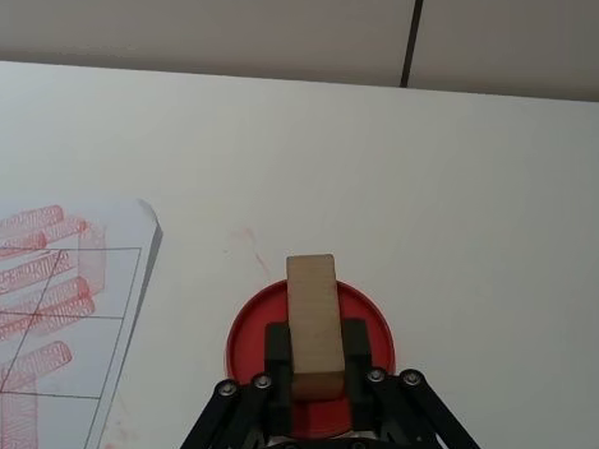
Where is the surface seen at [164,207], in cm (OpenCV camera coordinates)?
(-6.7, -0.9, 24.9)

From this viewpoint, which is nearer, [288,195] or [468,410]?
[468,410]

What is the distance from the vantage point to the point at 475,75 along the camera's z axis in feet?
1.059

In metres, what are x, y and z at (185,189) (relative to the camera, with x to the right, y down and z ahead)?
(-0.058, -0.018, 0.256)

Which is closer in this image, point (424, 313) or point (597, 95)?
point (424, 313)

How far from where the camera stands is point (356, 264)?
0.233 m

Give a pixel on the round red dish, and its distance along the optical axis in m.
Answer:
(247, 345), 0.191 m

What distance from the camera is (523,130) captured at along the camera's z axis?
0.951 feet

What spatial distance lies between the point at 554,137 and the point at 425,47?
9.6cm

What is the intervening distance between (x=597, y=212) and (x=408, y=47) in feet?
0.486

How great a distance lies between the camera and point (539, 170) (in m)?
0.271

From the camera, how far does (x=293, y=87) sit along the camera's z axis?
31.1 cm

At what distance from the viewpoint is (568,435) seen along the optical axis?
7.63 inches

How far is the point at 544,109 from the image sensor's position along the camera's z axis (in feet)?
0.997

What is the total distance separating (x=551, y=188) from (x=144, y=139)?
222 millimetres

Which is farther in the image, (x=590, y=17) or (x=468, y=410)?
(x=590, y=17)

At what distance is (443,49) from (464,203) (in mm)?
116

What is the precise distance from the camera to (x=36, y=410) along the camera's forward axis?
193 millimetres
